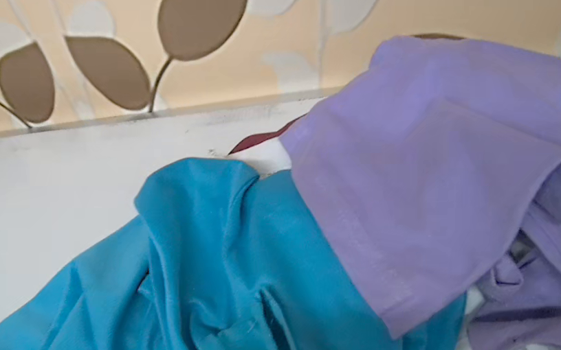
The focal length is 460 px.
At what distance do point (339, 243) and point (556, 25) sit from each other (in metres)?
0.35

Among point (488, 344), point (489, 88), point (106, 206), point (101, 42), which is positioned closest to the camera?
point (488, 344)

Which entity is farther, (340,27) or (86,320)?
(340,27)

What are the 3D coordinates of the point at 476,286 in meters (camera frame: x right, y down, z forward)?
(0.099, 0.055, 0.247)

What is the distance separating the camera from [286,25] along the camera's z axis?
1.565ft

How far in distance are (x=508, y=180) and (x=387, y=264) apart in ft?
0.21

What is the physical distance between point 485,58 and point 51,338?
0.30 m

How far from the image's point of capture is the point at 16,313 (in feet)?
0.93

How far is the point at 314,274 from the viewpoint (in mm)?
257

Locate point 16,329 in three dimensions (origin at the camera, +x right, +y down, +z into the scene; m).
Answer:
(-0.175, 0.095, 0.275)

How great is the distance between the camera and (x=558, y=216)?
0.771 feet

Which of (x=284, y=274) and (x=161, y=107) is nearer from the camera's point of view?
(x=284, y=274)

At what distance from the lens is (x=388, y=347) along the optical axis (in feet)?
0.77

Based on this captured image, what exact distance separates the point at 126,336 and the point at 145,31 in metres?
0.31

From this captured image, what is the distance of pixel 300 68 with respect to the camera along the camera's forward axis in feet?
1.64

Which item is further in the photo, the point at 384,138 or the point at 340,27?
the point at 340,27

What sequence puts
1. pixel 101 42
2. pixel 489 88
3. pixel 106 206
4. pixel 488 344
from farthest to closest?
pixel 101 42
pixel 106 206
pixel 489 88
pixel 488 344

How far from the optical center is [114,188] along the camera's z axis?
41.2 cm

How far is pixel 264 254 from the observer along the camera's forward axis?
26.5cm

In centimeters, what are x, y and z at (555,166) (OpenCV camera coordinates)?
(11.8, -0.1, 22.6)

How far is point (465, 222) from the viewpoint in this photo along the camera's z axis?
235 millimetres

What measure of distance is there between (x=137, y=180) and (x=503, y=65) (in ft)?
0.95

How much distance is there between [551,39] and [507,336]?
350mm
